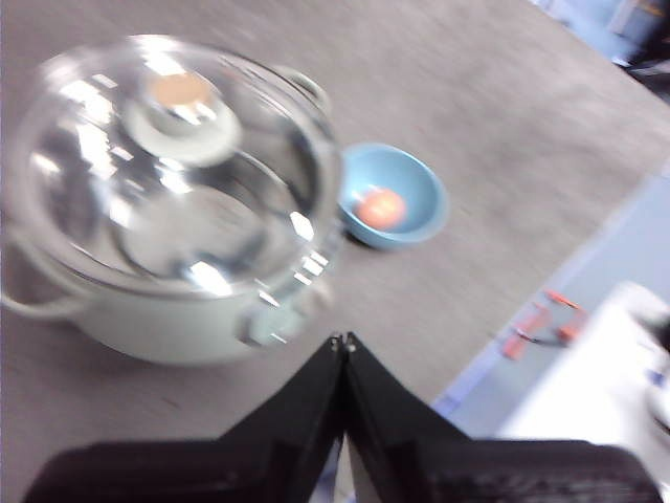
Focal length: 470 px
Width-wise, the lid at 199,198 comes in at 23 cm.
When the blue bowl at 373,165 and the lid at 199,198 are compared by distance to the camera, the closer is the lid.
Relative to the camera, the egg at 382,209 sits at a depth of 51 cm.
